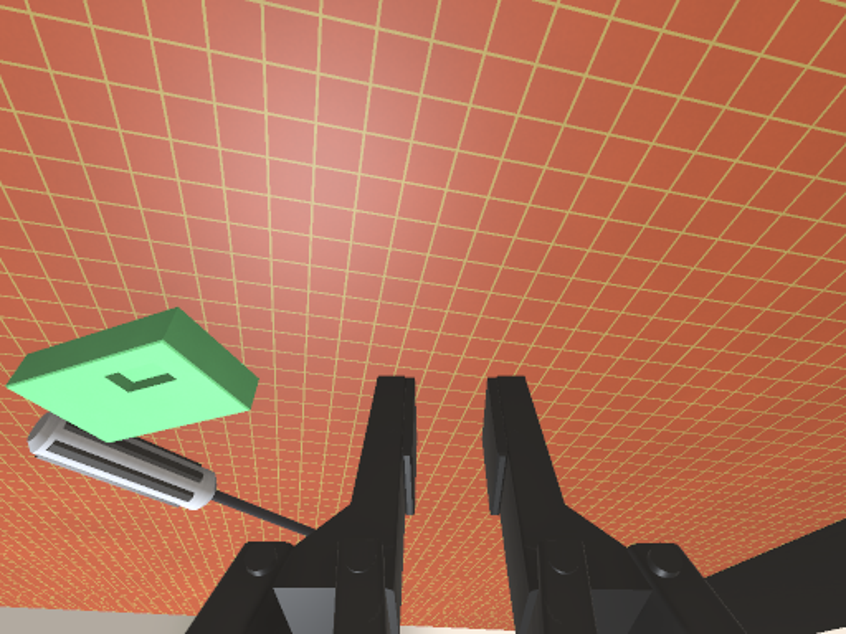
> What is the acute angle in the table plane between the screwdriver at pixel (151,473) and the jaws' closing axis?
56°
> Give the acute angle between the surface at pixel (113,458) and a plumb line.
22°
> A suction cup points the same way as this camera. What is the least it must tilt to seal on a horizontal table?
48°
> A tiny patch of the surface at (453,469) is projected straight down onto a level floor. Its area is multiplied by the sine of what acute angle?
90°
